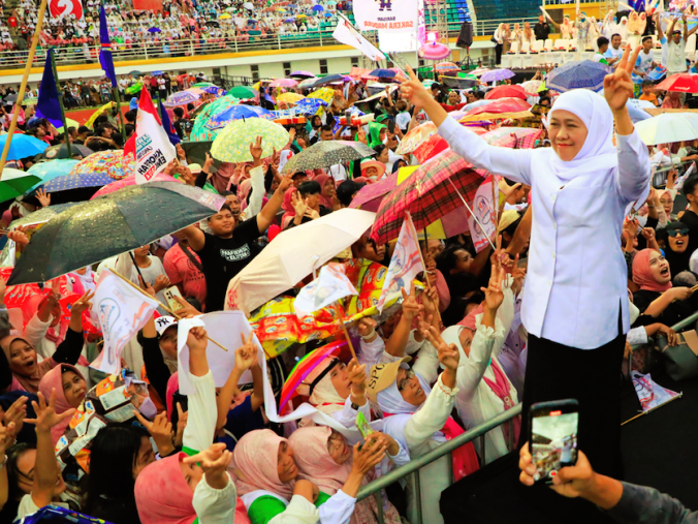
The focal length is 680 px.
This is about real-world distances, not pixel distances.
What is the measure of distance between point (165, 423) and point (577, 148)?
1.80 meters

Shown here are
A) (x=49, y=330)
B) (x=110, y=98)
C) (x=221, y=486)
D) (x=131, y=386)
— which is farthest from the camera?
(x=110, y=98)

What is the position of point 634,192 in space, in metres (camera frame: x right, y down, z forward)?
(0.89, -0.21, 2.11)

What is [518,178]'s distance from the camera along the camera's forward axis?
2.40m

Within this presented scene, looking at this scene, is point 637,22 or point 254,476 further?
point 637,22

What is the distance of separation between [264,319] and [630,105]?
494 cm

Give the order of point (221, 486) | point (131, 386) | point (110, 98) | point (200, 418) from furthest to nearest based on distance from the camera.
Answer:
point (110, 98) → point (131, 386) → point (200, 418) → point (221, 486)

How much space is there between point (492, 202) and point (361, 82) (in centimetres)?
1490

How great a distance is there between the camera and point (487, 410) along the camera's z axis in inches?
120

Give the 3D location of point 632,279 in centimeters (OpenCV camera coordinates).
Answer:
(176, 11, 421)

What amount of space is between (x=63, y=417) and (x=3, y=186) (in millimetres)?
3773

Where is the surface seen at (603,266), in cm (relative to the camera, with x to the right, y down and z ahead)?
(83, 1, 221)

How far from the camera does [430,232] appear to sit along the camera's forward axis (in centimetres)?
428

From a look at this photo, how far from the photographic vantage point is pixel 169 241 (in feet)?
17.6

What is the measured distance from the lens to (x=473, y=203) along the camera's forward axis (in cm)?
357

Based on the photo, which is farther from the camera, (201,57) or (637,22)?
(201,57)

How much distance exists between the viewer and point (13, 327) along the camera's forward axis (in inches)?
156

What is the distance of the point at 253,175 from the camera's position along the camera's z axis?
536 centimetres

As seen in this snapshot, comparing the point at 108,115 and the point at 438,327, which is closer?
the point at 438,327

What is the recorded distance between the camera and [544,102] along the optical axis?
426 inches

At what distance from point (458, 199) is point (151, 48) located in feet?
94.8

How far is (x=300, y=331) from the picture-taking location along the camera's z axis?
3.23m

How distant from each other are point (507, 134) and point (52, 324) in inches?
113
